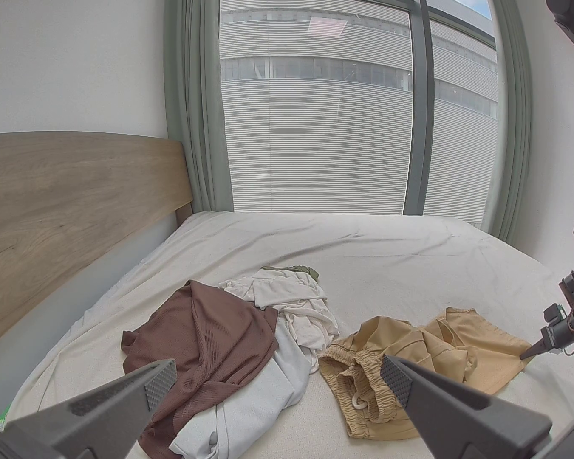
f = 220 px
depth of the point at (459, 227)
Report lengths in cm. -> 126.3 cm
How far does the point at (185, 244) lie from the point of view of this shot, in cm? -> 87.0 cm
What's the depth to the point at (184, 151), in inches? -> 50.1 in
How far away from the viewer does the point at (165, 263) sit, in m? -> 0.701 m
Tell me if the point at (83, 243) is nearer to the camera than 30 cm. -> No
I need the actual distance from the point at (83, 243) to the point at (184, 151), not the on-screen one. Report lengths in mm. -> 960 mm
